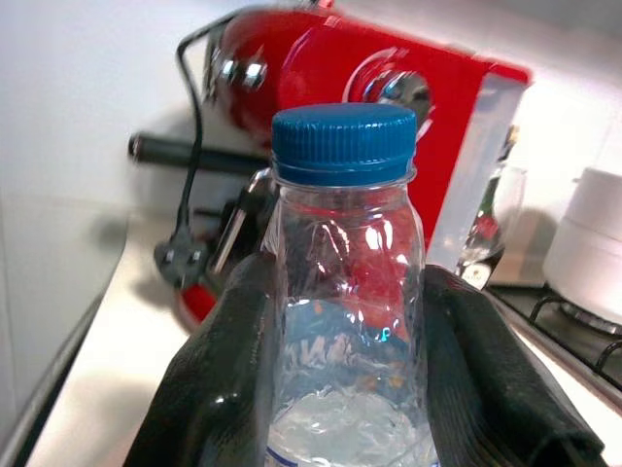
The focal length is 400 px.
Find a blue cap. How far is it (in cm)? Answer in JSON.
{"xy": [344, 144], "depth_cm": 7.1}
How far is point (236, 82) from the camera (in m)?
0.27
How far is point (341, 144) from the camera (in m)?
0.07
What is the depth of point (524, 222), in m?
0.62
